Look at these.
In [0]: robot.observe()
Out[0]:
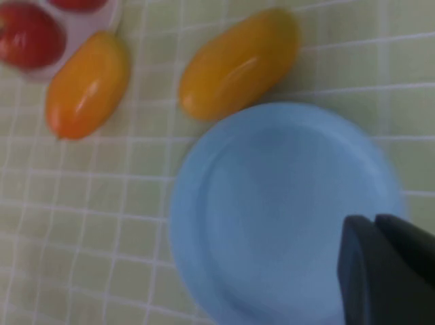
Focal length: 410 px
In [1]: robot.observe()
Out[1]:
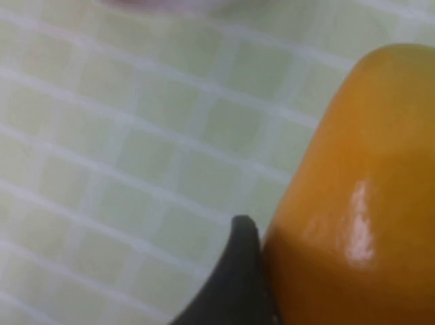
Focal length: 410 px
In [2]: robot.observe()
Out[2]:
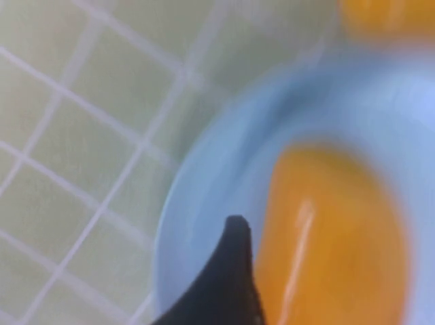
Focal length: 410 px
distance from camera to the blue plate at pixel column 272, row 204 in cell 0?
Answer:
34.0 centimeters
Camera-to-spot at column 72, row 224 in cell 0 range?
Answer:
44.3 centimeters
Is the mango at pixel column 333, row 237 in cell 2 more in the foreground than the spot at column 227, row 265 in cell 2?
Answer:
no
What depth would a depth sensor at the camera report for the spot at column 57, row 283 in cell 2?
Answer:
23.6 centimeters
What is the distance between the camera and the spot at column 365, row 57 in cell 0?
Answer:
33.4 centimeters
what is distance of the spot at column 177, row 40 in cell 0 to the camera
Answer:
41.4 centimeters
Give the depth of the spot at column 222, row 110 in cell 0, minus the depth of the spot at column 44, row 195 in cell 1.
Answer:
4.7 centimeters
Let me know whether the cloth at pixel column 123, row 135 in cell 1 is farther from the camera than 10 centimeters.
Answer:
yes
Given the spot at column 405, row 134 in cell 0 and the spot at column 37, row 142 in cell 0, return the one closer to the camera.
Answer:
the spot at column 405, row 134 in cell 0
